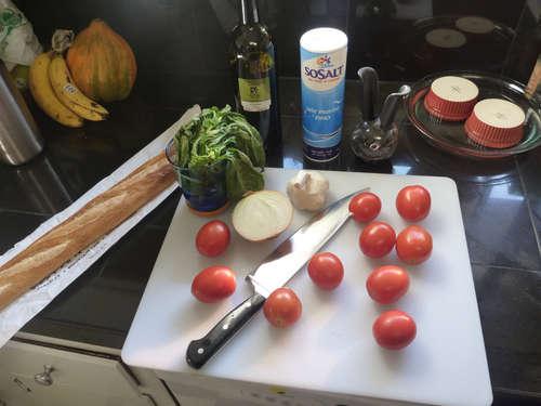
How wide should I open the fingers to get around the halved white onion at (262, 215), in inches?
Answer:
Just about 2.8 in.
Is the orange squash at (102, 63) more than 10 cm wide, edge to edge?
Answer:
yes
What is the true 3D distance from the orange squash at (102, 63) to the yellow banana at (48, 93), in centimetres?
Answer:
About 11.6 cm apart.
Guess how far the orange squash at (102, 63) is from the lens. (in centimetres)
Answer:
Estimated at 123.6 cm.
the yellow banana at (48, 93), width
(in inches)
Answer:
I'd say 1.5 in.
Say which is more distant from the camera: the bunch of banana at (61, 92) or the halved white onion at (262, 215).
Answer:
The more distant is the bunch of banana.
